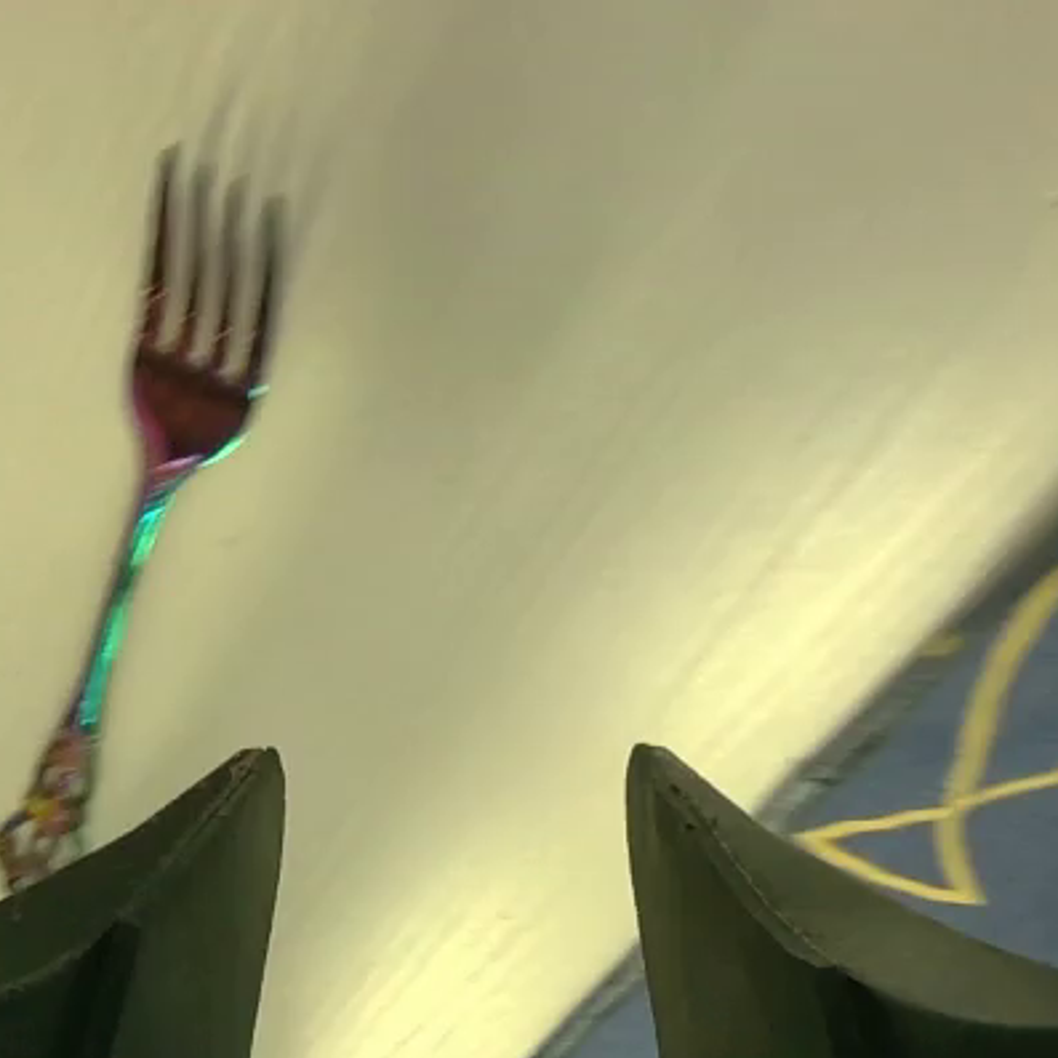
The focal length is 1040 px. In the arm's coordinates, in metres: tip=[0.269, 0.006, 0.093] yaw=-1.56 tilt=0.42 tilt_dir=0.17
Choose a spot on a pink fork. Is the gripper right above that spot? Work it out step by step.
Pink fork: at (193, 401)
Where the gripper would land: (484, 564)
Offset right in the image ≈ -0.060 m
Offset up in the image ≈ 0.035 m
Image right, in the arm's axes = (cos(yaw), sin(yaw)) = (cos(-1.56), sin(-1.56)) = (0.011, -1.000)
Image up, in the arm's axes = (-sin(yaw), cos(yaw)) = (1.000, 0.011)
Move = offset right * image right + offset up * image up = -0.060 * (0.011, -1.000) + 0.035 * (1.000, 0.011) = (0.034, 0.060) m
New position = tip + move = (0.269, 0.006) + (0.034, 0.060) = (0.303, 0.066) m
Distance to move = sqrt(0.034^2 + 0.060^2) = 0.069 m
Lined up (within 0.02 m)? 0.069 >= 0.02, so no
